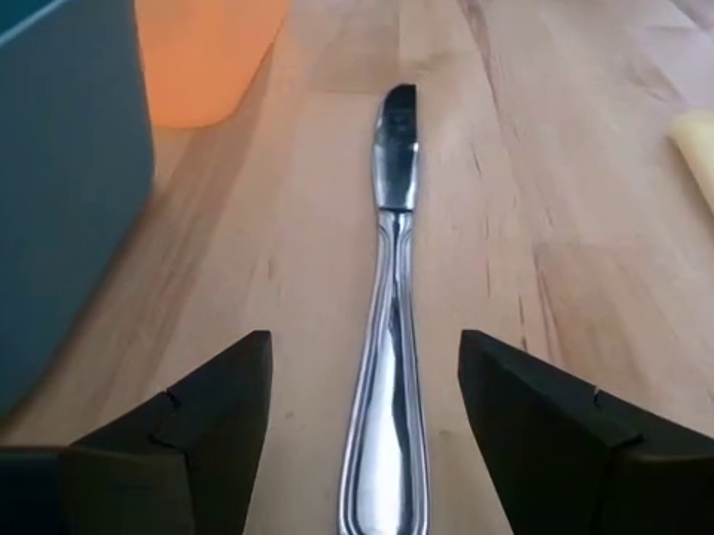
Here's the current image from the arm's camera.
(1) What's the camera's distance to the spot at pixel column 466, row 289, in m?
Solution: About 0.15 m
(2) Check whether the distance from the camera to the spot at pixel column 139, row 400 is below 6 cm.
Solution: No
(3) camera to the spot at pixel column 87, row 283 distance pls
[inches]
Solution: About 6 in
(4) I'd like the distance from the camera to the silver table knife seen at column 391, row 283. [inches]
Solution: About 6 in
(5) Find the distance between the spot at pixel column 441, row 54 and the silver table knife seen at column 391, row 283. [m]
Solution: About 0.18 m
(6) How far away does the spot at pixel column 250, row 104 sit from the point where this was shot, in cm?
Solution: About 23 cm
